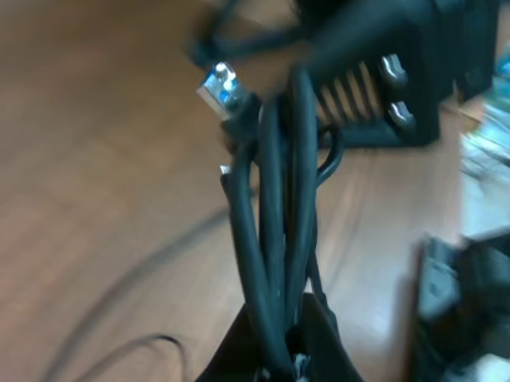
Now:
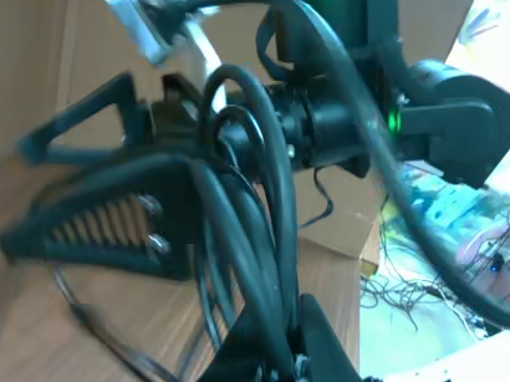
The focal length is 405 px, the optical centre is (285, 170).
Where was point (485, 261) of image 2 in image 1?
out of view
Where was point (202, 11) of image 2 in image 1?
moved
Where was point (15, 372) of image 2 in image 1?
[123, 188]
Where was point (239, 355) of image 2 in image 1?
on the gripper
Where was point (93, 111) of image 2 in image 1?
moved
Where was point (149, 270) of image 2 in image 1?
moved
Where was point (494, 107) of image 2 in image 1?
moved
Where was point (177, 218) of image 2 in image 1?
moved
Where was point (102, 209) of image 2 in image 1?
moved
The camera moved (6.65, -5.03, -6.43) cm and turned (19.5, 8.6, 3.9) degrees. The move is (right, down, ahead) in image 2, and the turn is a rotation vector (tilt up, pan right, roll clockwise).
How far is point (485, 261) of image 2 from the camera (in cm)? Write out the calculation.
In image 1: out of view, so can't triangulate
Depth ≈ 253.0 cm
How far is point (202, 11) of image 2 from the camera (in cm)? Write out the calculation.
In image 1: it moved, so can't triangulate
Depth ≈ 19.0 cm
